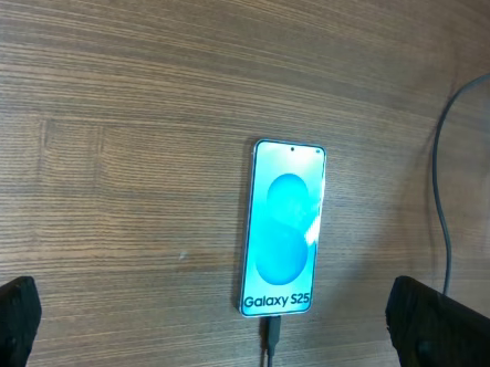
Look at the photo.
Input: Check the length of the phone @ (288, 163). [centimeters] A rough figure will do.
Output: 15 centimeters
